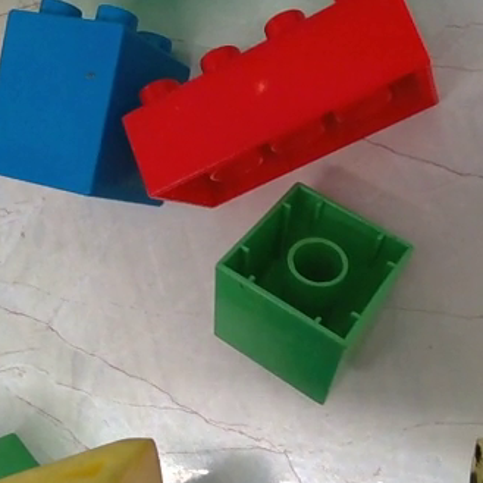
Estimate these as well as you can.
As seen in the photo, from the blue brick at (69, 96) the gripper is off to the right.
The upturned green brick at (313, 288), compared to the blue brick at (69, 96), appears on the right side in the image.
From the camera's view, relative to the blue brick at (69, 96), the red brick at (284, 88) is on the right.
